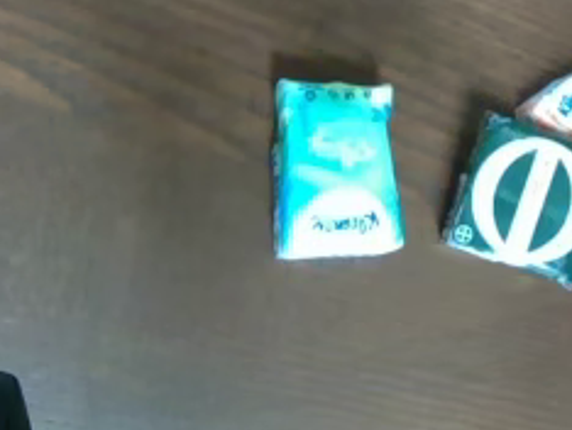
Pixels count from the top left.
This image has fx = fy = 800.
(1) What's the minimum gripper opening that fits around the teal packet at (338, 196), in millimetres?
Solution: About 49 mm, judging by the image.
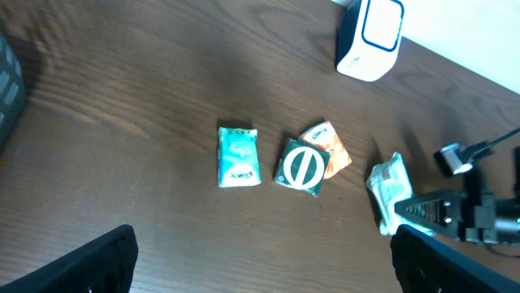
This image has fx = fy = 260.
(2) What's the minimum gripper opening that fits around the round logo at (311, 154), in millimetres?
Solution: About 55 mm, judging by the image.
